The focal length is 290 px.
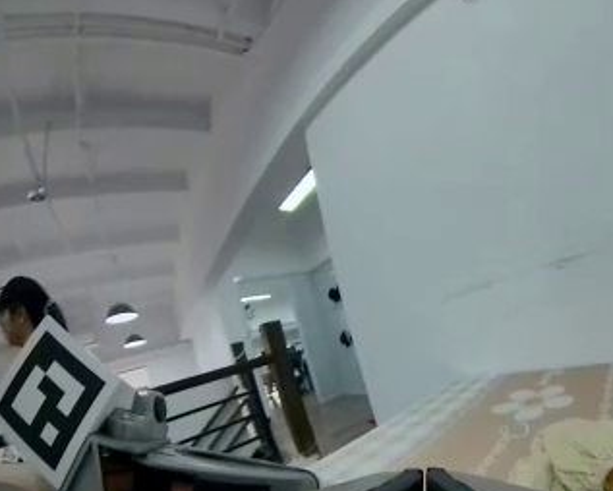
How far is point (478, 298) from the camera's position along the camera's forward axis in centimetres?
76.0

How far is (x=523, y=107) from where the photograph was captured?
0.66 metres

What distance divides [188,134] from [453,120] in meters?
3.28

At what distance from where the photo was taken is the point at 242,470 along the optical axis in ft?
0.45

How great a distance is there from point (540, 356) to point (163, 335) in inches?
239.07

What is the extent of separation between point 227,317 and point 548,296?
13.559 feet

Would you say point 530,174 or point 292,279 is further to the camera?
point 292,279

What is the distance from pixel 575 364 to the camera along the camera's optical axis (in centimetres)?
48.1

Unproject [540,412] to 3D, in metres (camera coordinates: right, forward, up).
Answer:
(0.416, 0.353, -0.295)

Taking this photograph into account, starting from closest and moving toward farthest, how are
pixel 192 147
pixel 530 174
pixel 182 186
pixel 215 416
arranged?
pixel 530 174 → pixel 215 416 → pixel 192 147 → pixel 182 186

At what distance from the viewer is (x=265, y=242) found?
4670 millimetres

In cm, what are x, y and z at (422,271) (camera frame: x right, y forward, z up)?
(39.3, 95.9, -7.9)

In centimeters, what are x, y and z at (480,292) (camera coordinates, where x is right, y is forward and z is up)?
(50.9, 75.8, -12.2)

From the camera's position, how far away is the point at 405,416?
0.62 metres

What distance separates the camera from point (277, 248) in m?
4.69

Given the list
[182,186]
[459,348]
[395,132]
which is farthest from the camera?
[182,186]

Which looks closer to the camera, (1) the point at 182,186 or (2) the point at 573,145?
(2) the point at 573,145

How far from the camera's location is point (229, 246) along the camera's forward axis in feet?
10.09

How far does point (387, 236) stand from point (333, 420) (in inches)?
123.29

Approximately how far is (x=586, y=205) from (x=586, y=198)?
0.064 feet

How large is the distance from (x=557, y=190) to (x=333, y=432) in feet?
10.70

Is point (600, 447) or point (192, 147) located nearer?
point (600, 447)

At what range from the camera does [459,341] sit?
813 mm
